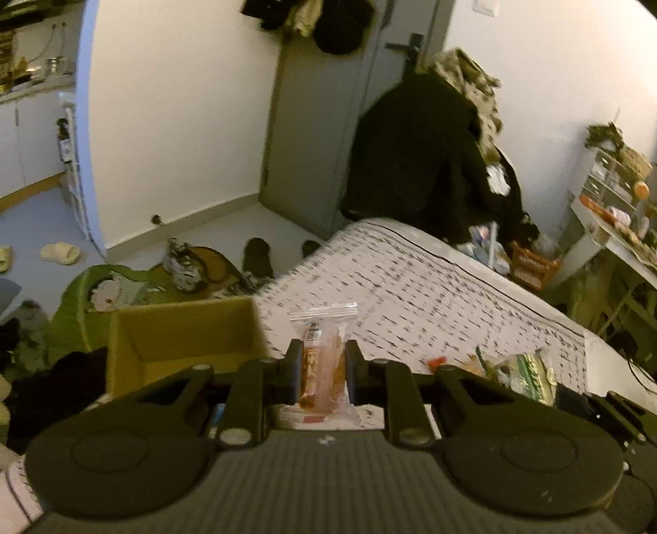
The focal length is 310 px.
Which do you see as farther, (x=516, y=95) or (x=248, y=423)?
(x=516, y=95)

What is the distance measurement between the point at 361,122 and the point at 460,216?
36.7 cm

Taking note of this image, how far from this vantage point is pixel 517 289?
1.956 ft

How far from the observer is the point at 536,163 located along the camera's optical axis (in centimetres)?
83.5

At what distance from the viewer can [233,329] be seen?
334 mm

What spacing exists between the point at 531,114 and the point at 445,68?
15.88 inches

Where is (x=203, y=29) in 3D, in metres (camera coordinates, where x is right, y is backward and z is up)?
(-0.490, -0.854, 0.978)

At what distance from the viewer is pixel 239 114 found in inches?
50.28

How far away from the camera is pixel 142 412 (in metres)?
0.06

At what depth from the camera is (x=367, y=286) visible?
52.3 centimetres

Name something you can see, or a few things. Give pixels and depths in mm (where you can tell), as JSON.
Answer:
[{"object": "clear-wrapped orange snack packet", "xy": [323, 353]}, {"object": "dark coat", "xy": [427, 164], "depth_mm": 611}, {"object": "white patterned cover", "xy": [411, 296], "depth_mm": 520}, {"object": "open cardboard box", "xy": [181, 341], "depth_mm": 319}, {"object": "floor", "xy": [229, 229], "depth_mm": 1442}]

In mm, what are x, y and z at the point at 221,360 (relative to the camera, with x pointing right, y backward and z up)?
(-128, -349, -106)

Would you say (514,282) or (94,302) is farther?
(94,302)

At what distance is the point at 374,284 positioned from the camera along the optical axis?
1.742ft

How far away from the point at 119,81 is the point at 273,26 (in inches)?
27.68

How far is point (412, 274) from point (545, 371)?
1.367 ft

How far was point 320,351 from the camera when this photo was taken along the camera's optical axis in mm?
143

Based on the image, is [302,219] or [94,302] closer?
[94,302]
